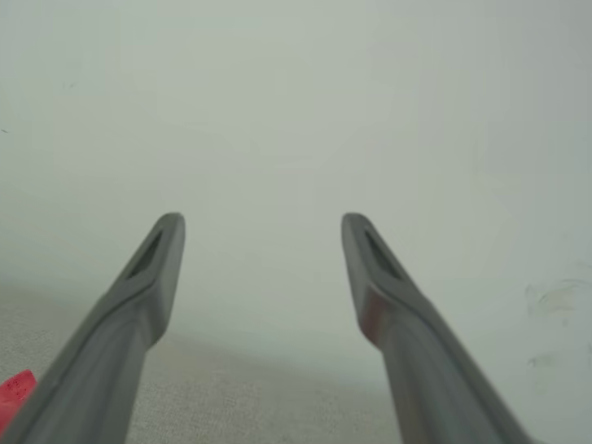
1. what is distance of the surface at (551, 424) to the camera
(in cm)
Close to 61.6 centimeters.
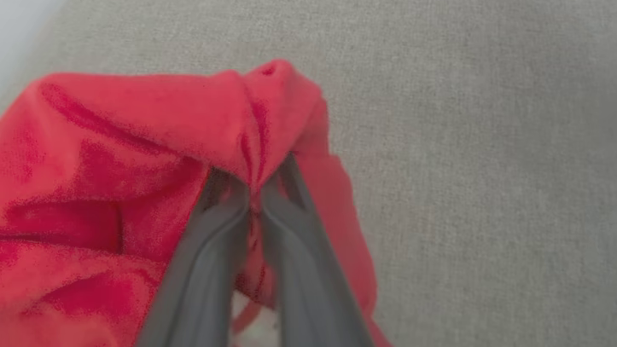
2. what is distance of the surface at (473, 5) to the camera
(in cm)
Close to 29.6 centimeters.
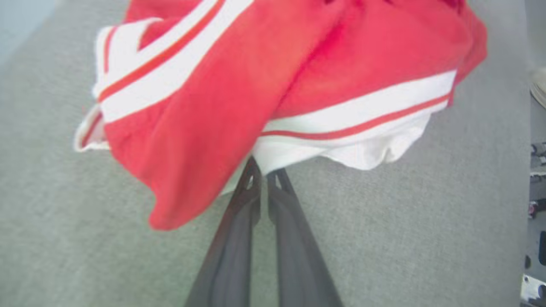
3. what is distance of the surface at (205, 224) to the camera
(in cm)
Close to 12.6 centimeters.
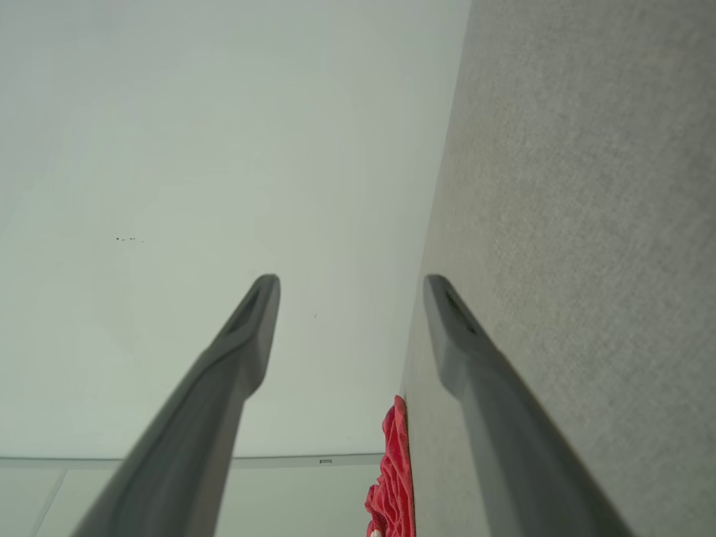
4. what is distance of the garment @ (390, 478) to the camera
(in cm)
Close to 56.1 centimeters.
